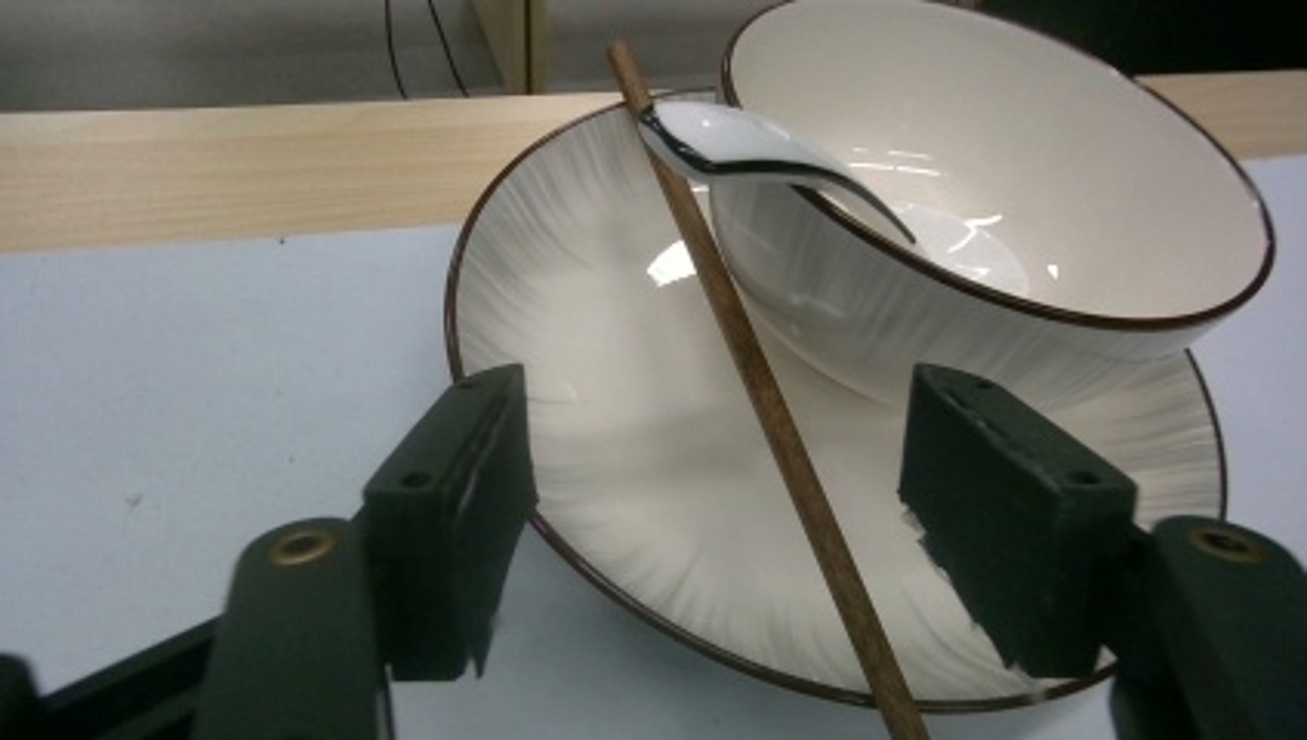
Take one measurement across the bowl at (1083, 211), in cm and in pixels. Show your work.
Physical size: about 11.2 cm
Edges: (713, 197), (1262, 209)
Size in pixels = sqrt((1262 - 713)^2 + (209 - 197)^2) = 549 px
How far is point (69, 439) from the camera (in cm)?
14.7
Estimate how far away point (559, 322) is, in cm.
17.1
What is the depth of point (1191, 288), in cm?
13.2
